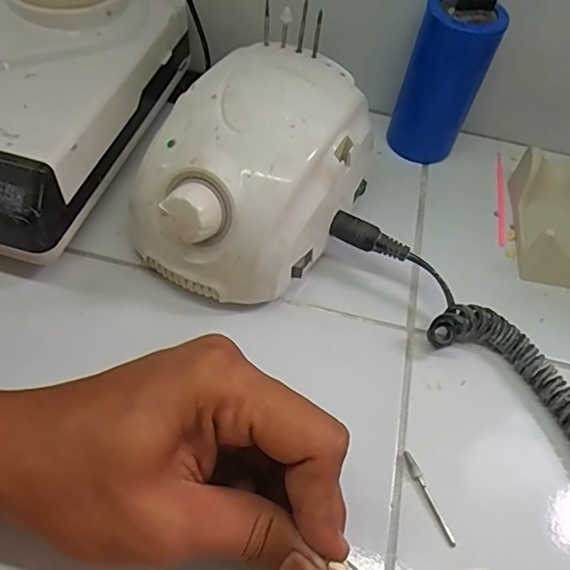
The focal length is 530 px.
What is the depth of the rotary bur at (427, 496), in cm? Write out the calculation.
Endpoints: (404, 450), (452, 547)
Physical span ≈ 5.0 cm
Span in pixels = √((452 - 404)² + (547 - 450)²) = 108 px
Distance from the camera = focal length · physical span / span in pixels = 530 · 5.0 / 108 = 24.5 cm
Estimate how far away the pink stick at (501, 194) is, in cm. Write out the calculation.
Endpoints: (499, 153), (501, 246)
Physical span ≈ 6.6 cm
Span in pixels = √((501 - 499)² + (246 - 153)²) = 93 px
Distance from the camera = focal length · physical span / span in pixels = 530 · 6.6 / 93 = 37.6 cm
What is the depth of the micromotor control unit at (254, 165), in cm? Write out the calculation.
Endpoints: (329, 58), (174, 282)
Physical span ≈ 15.6 cm
Span in pixels = √((329 - 174)² + (282 - 58)²) = 272 px
Distance from the camera = focal length · physical span / span in pixels = 530 · 15.6 / 272 = 30.4 cm
